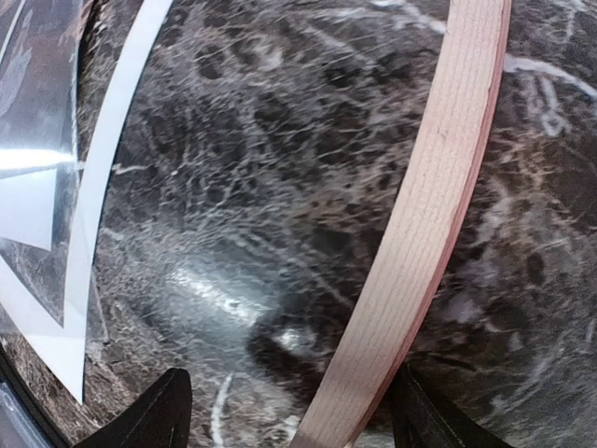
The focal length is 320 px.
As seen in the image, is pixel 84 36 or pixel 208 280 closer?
pixel 208 280

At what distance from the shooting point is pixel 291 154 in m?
0.11

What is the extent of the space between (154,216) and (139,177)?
0.066ft

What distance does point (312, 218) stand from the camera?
10.6 centimetres

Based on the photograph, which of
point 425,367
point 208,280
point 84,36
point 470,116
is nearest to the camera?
point 470,116

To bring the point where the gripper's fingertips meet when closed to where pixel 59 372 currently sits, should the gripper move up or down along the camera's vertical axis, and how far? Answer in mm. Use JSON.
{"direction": "down", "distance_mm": 53}

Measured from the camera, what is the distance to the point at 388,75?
0.312 ft

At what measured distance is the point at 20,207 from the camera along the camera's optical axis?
0.17 m

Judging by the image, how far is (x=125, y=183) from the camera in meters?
0.14

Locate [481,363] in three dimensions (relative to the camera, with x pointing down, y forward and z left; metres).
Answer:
(0.046, 0.086, -0.063)

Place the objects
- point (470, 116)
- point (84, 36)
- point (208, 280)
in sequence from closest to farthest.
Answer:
point (470, 116), point (208, 280), point (84, 36)

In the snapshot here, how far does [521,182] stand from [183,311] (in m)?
0.14

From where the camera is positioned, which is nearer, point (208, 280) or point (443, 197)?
point (443, 197)

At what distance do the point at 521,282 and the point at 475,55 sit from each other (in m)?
0.07

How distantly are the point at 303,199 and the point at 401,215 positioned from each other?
0.04 meters

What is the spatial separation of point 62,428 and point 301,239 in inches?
10.54

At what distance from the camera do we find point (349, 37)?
99mm

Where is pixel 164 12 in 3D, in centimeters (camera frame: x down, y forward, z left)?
(-10.8, 13.0, 6.4)

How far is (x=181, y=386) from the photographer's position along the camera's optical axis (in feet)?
0.28

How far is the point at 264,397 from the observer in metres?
0.11

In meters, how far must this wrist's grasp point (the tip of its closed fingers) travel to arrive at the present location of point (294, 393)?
0.02

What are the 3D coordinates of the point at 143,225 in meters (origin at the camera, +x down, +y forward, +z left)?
(0.000, 0.133, 0.066)

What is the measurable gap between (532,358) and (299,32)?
143 mm

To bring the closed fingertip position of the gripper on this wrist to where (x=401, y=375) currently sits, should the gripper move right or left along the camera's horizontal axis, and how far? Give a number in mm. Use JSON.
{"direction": "right", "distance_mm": 35}

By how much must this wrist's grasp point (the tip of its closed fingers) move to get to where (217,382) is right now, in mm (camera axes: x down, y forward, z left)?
(14, 27, 31)

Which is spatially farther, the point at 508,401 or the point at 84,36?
the point at 84,36

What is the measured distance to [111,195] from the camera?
141mm
